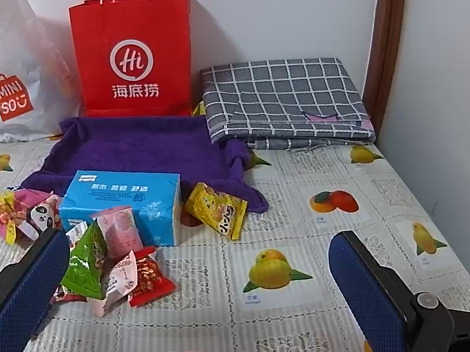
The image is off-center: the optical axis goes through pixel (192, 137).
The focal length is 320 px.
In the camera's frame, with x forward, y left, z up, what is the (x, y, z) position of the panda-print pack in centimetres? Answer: (37.3, 21.1, -9.9)
